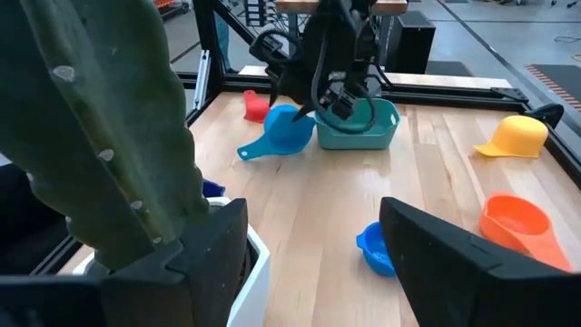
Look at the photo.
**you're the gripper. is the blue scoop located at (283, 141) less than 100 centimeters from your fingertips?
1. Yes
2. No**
1.

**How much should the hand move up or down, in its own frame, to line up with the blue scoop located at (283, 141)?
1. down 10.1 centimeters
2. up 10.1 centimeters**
1.

